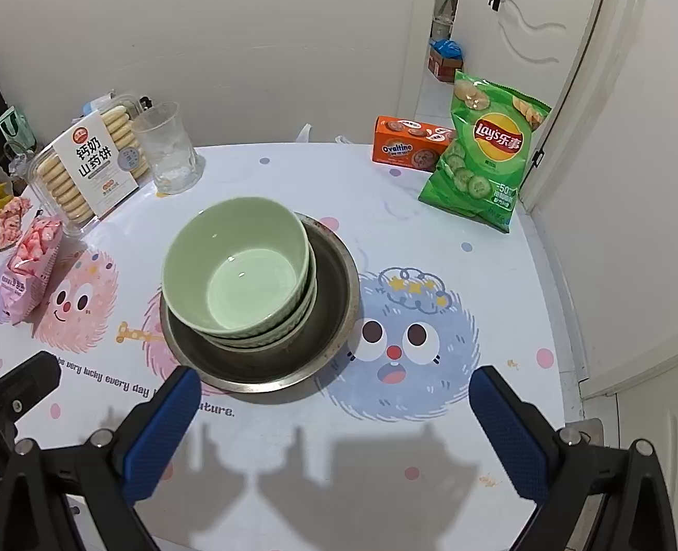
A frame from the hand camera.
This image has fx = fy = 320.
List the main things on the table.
Bowls, metal basin, clear glass, chip bag, Ovaltine box, pack of biscuits, pink packet
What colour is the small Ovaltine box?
Orange
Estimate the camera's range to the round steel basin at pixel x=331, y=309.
Estimated at 28.2 centimetres.
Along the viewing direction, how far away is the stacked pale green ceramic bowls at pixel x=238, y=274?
Roughly 25.7 centimetres.
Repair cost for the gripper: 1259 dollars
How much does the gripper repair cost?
1259 dollars
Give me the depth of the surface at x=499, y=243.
36.2 centimetres.
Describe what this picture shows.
Two black gripper arms reach over a table with a cartoon-patterned cover, which holds stacked bowls in a metal basin, a clear glass and several packaged snacks.
